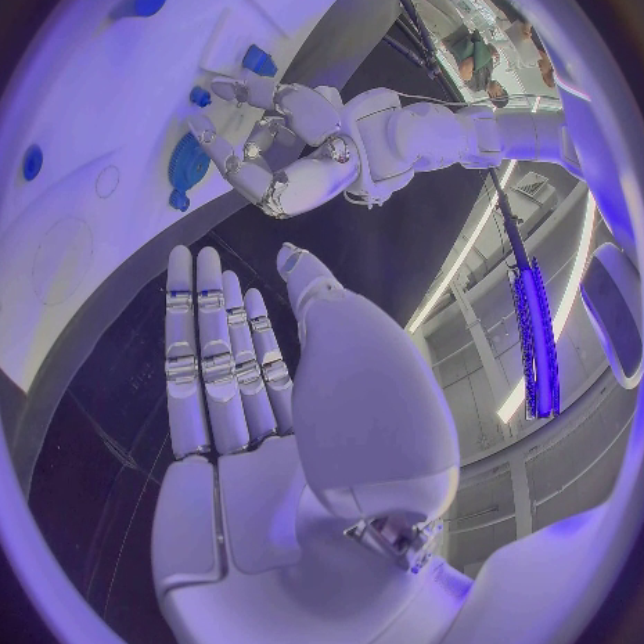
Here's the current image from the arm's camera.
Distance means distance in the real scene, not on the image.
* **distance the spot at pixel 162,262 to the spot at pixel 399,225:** 94.5 centimetres.
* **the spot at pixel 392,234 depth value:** 87.2 centimetres.
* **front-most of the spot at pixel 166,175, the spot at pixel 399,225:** The spot at pixel 166,175.
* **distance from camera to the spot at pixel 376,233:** 87.4 centimetres.
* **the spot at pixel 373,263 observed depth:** 96.8 centimetres.
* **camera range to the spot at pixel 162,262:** 21.8 centimetres.
